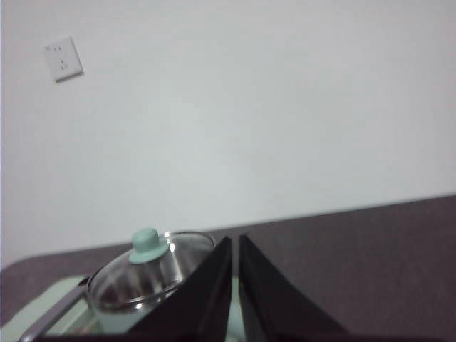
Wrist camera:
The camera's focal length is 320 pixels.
Input: Am I supposed to move up or down in my camera frame to point at the mint-green knob?
Output: down
Input: Please report the distance between the lens and the mint-green knob.
Output: 38.2cm
Input: For the mint-green knob, what's the left/right correction for the gripper?
Output: left by 10.0cm
